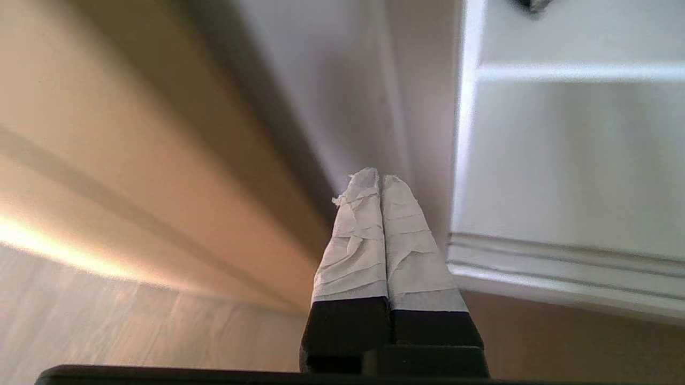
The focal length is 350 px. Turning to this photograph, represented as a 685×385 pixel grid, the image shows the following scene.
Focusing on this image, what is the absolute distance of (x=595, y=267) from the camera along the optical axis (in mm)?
670

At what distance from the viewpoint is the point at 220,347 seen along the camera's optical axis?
81.2 centimetres

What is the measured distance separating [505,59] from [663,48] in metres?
0.138

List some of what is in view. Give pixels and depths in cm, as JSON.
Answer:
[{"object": "floor track", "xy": [561, 267], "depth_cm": 68.4}]

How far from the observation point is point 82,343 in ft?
2.973

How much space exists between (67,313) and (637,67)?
4.076ft

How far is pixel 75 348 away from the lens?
89.8cm

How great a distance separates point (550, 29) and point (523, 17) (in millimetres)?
35

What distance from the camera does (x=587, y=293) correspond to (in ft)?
2.148

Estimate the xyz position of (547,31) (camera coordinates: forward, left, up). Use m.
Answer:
(0.380, -0.224, 0.180)

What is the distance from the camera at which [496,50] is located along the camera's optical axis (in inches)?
15.21

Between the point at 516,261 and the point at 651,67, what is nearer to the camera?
the point at 651,67

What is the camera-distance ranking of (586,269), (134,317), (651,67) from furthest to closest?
(134,317), (586,269), (651,67)

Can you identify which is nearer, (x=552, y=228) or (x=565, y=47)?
(x=565, y=47)

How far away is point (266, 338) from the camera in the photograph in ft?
2.618

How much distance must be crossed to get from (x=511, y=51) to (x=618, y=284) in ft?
1.751

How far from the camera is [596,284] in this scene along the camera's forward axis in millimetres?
658

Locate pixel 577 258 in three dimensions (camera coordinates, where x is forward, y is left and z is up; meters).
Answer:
(0.685, -0.461, -0.119)
